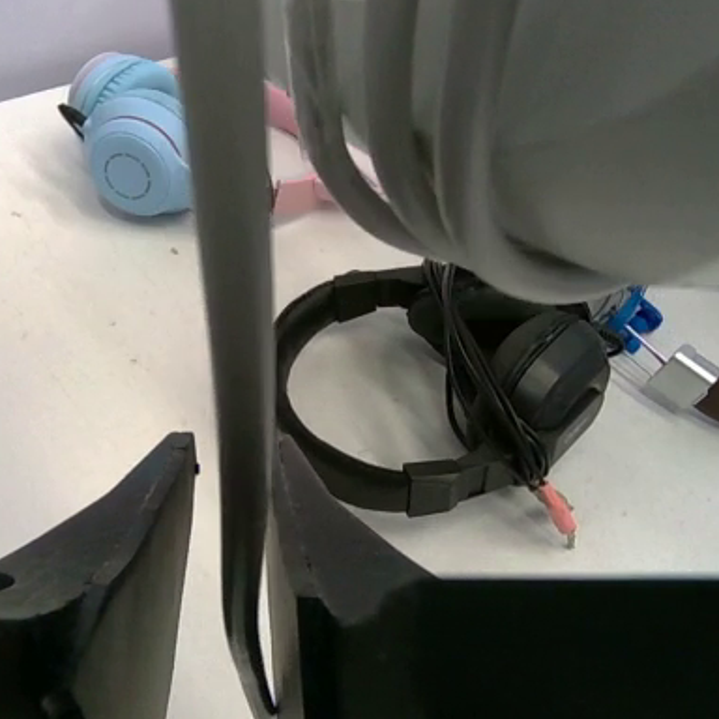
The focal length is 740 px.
**If the hand keeps moving straight where it points, how far until the fingertips are level with the ear cup at column 137, row 130?**
It's 33.3 centimetres.

**If the hand keeps moving straight where it points, how far until the fingertips are level with the headphones at column 545, row 360?**
It's 14.4 centimetres.

**Side offset from my fingertips to the ear cup at column 137, row 130?**
Something like 7.3 centimetres left.

**Lateral shift needed to align the end effector with the headphones at column 545, row 360?**
Close to 14.4 centimetres right.

